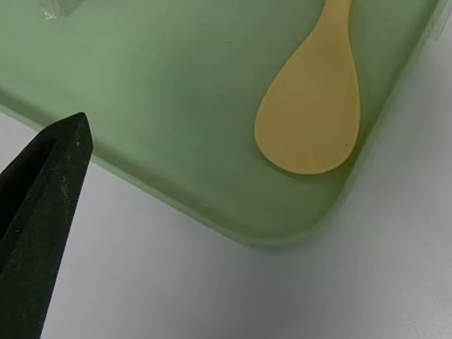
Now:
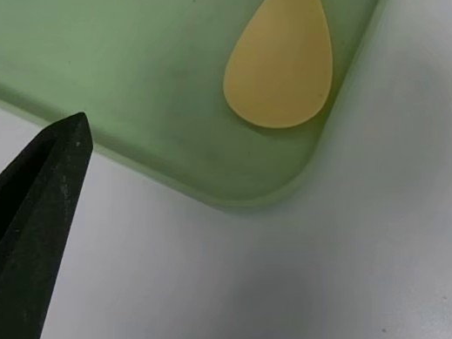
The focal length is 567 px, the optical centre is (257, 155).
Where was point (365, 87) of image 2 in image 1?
[389, 139]
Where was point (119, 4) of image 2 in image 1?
[157, 39]
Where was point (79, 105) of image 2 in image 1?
[111, 134]
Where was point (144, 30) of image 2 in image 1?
[179, 67]
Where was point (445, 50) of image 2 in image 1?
out of view
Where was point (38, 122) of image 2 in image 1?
hidden
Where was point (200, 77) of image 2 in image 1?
[231, 116]
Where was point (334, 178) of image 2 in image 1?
[354, 224]
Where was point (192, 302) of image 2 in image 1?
[208, 332]
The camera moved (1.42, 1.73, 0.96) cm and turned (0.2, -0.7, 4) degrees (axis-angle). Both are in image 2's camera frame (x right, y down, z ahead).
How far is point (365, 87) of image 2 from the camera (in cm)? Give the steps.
In image 1: (389, 139)
Lens distortion: small
With the camera's turn undone = (389, 139) rotated by (-0.2, 0.7, -4) degrees = (395, 131)
Shift in y = 131 - 87 = 44 px
Pixels from centre = 131 - 155 = -24 px
Depth = (focal length * move down - pixels from centre * move ahead) / shift = (567 * 1.73 - (-24) * 0.96) / 44 = (980.91 - (-23.04)) / 44 = 1003.95 / 44 = 22.8 cm
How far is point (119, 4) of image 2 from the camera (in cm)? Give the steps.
In image 1: (157, 39)
Lens distortion: small
With the camera's turn undone = (157, 39) rotated by (-0.2, 0.7, -4) degrees = (156, 48)
Shift in y = 48 - 4 = 44 px
Pixels from centre = 48 - 155 = -107 px
Depth = (focal length * move down - pixels from centre * move ahead) / shift = (567 * 1.73 - (-107) * 0.96) / 44 = (980.91 - (-102.72)) / 44 = 1083.63 / 44 = 24.6 cm
